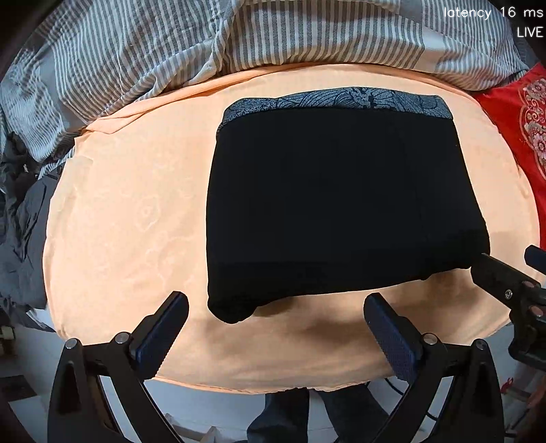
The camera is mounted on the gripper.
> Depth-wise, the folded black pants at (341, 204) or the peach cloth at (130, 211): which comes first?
the folded black pants
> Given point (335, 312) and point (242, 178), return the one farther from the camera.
point (335, 312)
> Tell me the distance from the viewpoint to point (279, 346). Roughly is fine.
21 centimeters
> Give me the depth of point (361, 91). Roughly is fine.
17 centimeters
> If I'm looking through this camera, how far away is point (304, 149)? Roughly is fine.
17 centimeters
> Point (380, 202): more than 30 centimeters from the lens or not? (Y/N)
N
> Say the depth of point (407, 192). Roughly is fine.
15 centimeters
